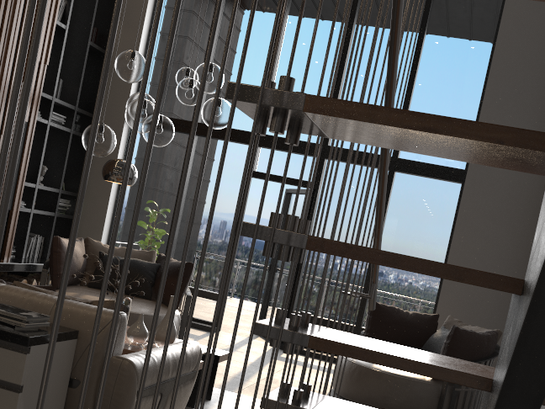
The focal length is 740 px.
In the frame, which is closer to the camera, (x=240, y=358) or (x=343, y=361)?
(x=343, y=361)

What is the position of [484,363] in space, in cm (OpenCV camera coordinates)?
(186, 139, 632)

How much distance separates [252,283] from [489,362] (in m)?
7.87

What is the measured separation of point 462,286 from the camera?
27.1 feet

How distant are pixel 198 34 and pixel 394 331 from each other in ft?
15.5

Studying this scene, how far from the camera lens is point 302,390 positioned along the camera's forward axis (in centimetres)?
196

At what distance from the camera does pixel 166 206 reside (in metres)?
9.55

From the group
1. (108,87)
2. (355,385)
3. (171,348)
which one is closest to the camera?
(171,348)

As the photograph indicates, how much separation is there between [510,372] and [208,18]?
29.1ft

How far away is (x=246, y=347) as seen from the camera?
8.37 meters

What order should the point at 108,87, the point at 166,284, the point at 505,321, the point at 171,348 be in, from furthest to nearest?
the point at 108,87, the point at 505,321, the point at 166,284, the point at 171,348

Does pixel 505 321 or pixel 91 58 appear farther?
pixel 91 58

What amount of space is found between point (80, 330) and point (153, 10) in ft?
23.1

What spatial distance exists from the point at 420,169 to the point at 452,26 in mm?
1717

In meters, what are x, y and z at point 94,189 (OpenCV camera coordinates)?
(-2.28, -0.18, 9.53)

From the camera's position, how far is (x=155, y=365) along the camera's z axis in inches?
141

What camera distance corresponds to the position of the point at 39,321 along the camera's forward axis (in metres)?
3.24

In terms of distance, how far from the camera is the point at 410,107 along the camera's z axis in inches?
349

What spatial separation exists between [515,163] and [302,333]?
25.2 inches

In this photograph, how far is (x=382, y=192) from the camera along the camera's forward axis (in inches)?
94.2

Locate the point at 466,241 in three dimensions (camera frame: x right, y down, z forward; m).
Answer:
(2.19, 0.42, 8.30)

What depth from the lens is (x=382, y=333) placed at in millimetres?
7224

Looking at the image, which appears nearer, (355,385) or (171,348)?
(171,348)
